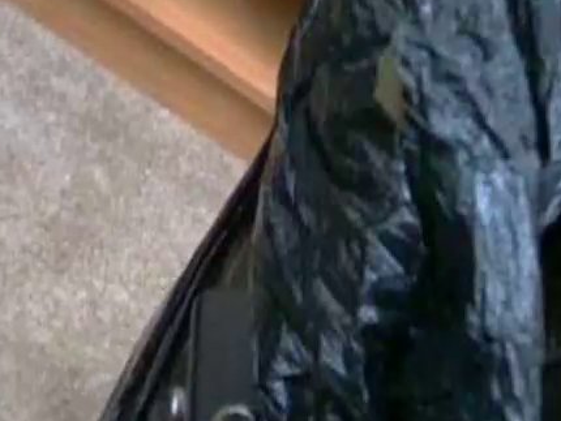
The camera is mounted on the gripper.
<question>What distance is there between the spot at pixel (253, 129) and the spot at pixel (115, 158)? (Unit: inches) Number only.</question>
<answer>6.0</answer>
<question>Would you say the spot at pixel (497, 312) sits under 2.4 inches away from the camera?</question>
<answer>no</answer>
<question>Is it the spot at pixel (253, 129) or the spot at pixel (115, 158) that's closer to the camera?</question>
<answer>spot at pixel (115, 158)</answer>
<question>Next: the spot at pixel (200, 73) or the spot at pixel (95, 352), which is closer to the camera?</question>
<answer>spot at pixel (95, 352)</answer>
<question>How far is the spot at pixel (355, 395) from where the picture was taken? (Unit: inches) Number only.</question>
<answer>3.5</answer>
